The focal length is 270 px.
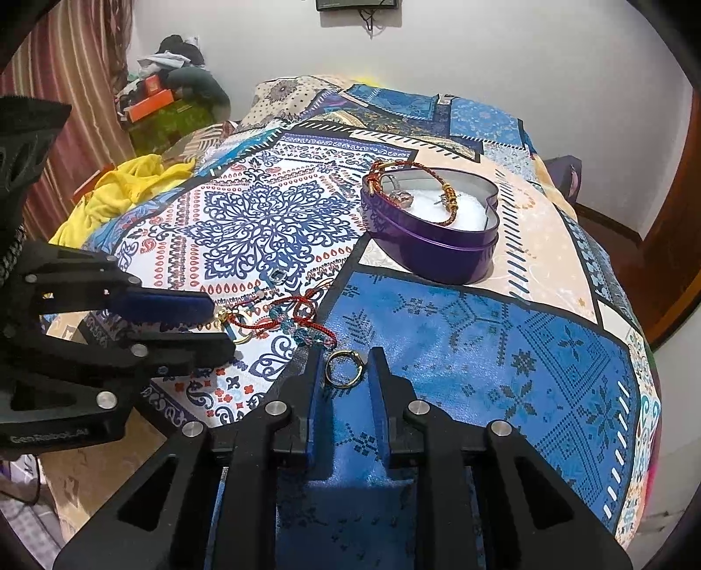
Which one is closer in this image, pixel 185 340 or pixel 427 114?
pixel 185 340

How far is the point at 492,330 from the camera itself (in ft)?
0.392

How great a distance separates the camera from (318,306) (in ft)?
0.480

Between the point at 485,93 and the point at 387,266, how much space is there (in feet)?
4.693

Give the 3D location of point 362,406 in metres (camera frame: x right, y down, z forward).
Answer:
(0.009, 0.049, 0.108)

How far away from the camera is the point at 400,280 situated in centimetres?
15.2

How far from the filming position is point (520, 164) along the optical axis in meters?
0.454

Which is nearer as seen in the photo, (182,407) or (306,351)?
(182,407)

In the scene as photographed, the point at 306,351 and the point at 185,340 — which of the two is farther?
the point at 306,351

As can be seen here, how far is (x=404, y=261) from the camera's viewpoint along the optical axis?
0.156m

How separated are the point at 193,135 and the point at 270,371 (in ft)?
4.284

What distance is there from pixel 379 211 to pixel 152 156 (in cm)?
75.6

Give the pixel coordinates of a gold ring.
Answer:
(344, 368)

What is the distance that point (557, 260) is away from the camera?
0.150 metres

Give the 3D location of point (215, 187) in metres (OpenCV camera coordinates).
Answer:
(-0.118, -0.097, 0.223)

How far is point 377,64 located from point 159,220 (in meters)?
1.420

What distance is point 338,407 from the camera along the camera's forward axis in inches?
4.25

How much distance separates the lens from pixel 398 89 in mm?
1103
